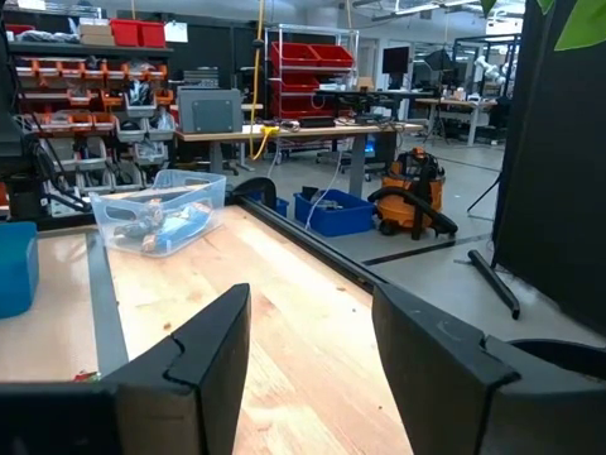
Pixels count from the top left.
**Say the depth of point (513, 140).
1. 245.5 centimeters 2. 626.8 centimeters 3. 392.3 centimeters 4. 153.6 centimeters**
1

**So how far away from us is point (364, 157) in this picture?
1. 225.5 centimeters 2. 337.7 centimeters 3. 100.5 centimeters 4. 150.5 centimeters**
2

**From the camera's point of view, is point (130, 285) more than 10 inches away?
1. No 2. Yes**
2

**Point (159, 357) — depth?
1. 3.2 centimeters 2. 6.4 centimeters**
2

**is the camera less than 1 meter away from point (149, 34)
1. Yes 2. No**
2

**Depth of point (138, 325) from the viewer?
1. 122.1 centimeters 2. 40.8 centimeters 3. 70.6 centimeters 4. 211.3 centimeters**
2

